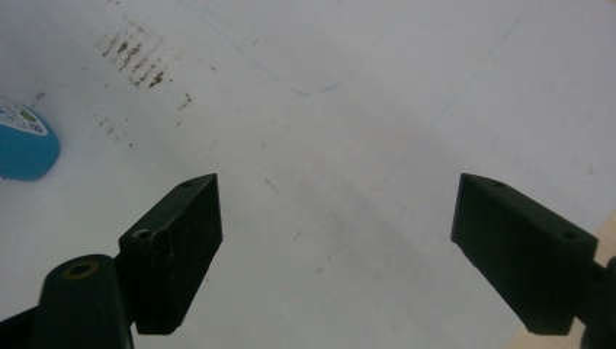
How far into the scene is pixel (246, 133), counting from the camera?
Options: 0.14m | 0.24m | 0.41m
0.24m
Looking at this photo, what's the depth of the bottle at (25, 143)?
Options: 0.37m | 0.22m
0.22m
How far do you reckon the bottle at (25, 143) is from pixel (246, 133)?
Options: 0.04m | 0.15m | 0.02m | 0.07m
0.15m
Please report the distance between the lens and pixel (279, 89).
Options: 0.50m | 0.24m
0.24m
